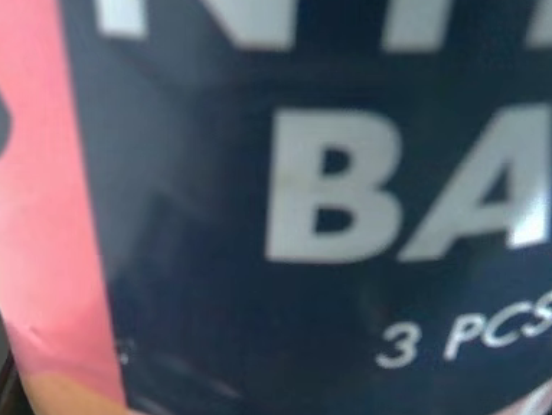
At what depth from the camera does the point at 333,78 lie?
0.139 feet

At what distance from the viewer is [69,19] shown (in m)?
0.041

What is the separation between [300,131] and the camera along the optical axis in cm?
4.4

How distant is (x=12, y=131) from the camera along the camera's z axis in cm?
4.7

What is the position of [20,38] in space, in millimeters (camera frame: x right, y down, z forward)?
(-20, -13, 42)

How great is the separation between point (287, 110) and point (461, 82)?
1.3 cm

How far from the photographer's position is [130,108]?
0.143 ft

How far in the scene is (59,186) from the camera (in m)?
0.048

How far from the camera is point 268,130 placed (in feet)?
0.144

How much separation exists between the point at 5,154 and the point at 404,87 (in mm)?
34

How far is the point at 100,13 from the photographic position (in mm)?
41

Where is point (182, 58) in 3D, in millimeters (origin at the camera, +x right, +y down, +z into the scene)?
(-7, -11, 42)

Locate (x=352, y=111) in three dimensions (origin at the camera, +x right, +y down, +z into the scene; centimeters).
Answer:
(0.6, -0.7, 4.4)

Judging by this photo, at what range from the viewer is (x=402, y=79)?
43mm

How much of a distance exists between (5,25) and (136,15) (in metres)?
0.011
